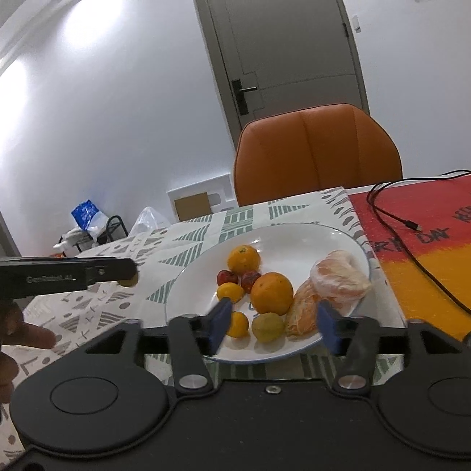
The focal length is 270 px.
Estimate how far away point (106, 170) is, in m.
1.663
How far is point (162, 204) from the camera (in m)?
1.795
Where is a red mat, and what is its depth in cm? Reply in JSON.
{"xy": [446, 232], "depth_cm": 31.3}
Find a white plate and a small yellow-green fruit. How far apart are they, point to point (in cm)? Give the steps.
White plate: at (287, 239), depth ≈ 32.9 cm
Small yellow-green fruit: at (267, 326), depth ≈ 21.7 cm
Gap in the image plane ≈ 7.6 cm
Depth gap = 32.9 - 21.7 = 11.2 cm
Total distance = √(gap in the image plane² + depth gap²) = √(7.6² + 11.2²) = 13.5 cm
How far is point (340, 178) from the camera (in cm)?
76.5
